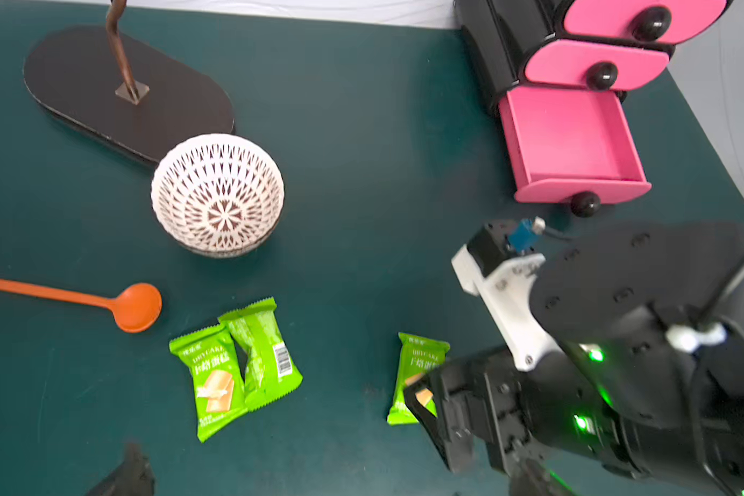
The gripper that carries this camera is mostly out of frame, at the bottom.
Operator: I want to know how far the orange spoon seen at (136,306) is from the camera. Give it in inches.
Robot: 12.4
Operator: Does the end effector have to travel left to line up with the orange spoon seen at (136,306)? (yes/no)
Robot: yes
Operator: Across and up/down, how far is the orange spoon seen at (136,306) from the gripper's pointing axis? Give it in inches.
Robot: left 6.8, down 3.1
